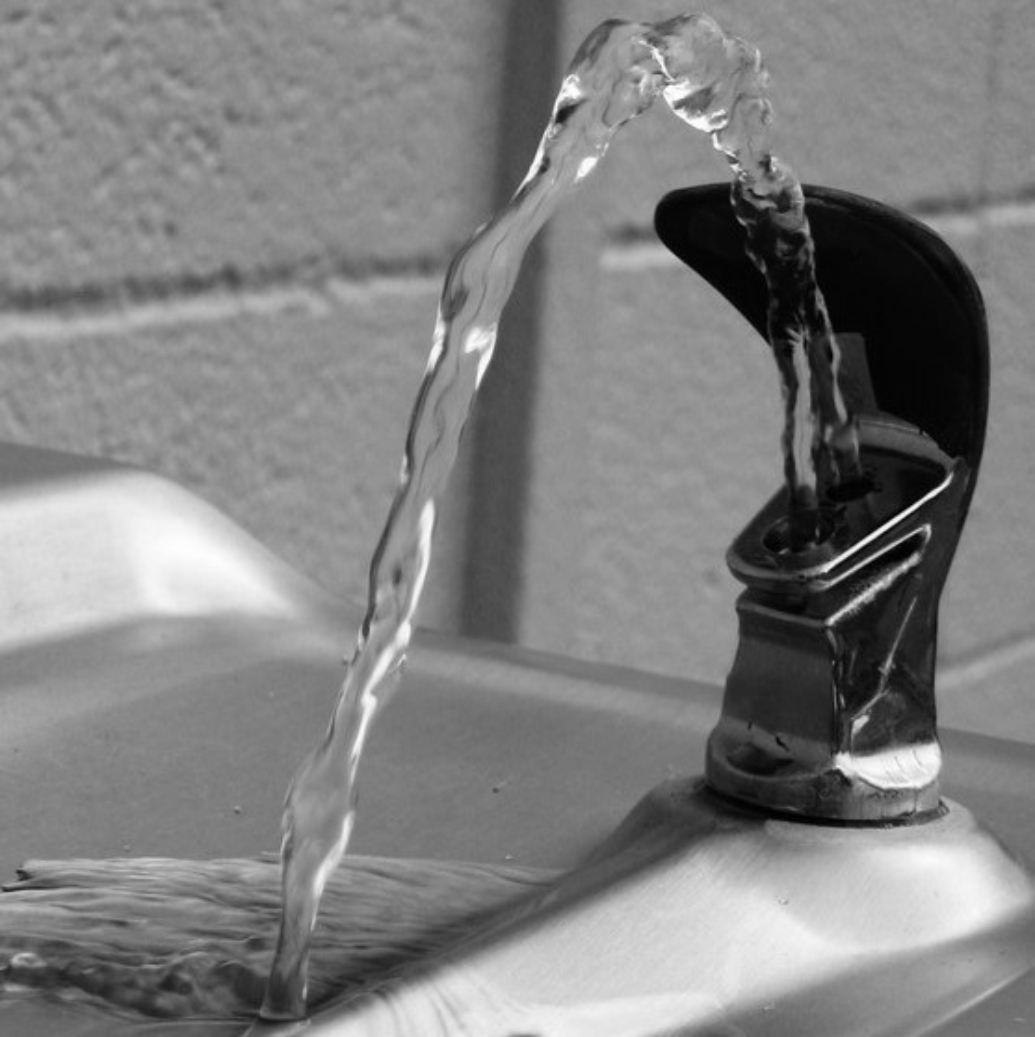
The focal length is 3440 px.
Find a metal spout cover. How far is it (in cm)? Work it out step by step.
Position in the image: (879, 543)
Edges: (835, 816), (868, 203)
Apparent size = sqrt((868 - 835)**2 + (816 - 203)**2) = 614 px
Actual size ~ 9.0 cm
Distance = focal length * actual size / apparent size = 3440 * 9.0 / 614 = 50.4 cm
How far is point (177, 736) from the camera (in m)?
0.56
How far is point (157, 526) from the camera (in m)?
0.62
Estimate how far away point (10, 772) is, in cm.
54.4
